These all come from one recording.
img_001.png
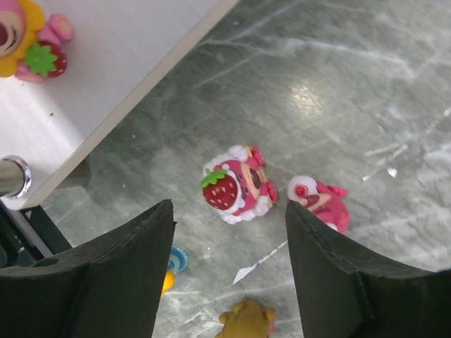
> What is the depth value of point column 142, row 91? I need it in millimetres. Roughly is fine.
204
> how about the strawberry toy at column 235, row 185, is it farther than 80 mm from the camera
Yes.
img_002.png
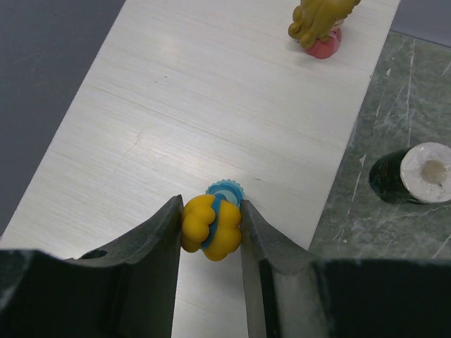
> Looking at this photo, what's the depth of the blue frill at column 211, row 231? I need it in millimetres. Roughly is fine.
125
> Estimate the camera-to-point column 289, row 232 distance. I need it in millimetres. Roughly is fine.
187
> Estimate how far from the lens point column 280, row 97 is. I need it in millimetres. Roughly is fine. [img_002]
201
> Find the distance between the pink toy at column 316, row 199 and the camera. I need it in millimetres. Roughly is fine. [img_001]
194
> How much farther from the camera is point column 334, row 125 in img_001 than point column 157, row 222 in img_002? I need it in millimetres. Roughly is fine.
123
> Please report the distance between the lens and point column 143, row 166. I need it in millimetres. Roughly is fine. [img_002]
197
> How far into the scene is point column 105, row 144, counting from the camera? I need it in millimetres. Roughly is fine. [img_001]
279
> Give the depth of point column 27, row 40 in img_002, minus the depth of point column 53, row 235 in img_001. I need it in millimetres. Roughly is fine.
59
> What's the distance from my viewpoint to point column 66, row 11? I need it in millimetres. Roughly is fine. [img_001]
207
